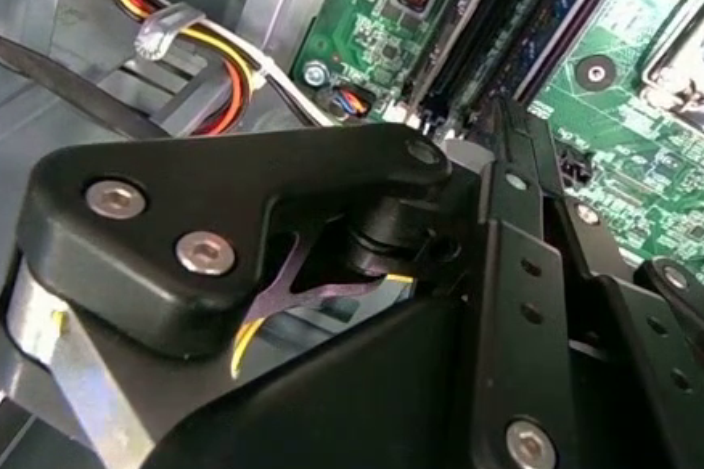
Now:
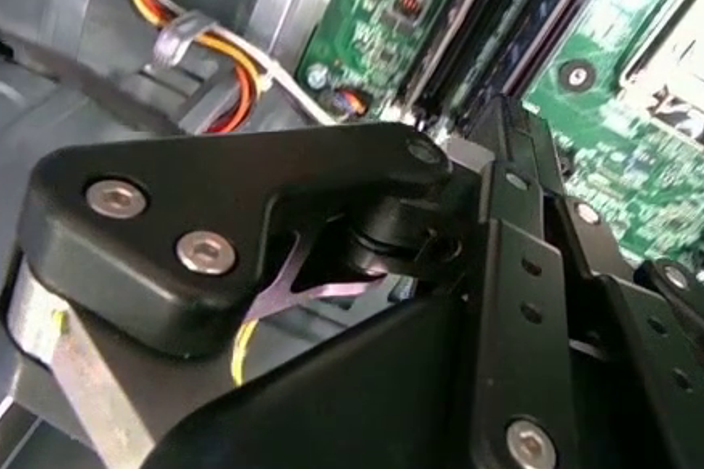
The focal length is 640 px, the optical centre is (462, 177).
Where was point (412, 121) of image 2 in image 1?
[417, 122]
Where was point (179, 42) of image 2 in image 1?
[163, 35]
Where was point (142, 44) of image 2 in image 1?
[122, 37]
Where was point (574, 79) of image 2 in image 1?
[592, 76]
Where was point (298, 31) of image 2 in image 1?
[294, 24]
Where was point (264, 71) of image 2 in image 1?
[257, 67]
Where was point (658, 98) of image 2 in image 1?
[683, 97]
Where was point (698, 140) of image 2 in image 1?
out of view
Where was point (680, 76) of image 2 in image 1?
out of view
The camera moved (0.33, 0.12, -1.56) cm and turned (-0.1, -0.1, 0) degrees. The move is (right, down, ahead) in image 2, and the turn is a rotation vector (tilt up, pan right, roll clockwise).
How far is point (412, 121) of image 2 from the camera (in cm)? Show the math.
Match in image 1: (417, 122)
Lens distortion: small
Without the rotation = (417, 122) rotated by (0.1, 0.1, 0) degrees = (418, 121)
Parallax in x = 418 - 412 = 6 px, too small to triangulate
Estimated depth ≈ 20.3 cm
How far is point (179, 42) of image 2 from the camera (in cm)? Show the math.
Match in image 1: (163, 35)
Lens distortion: small
Without the rotation = (163, 35) rotated by (0.1, 0.1, 0) degrees = (164, 34)
Parallax in x = 164 - 179 = -15 px
Pixels from centre = 164 - 462 = -298 px
Depth = (focal length · move right - pixels from centre · move ahead) / parallax = (640 · 0.33 - (-298) · (-1.56)) / (-15) = (211.2 - 464.88) / (-15) = -253.68 / (-15) = 16.9 cm
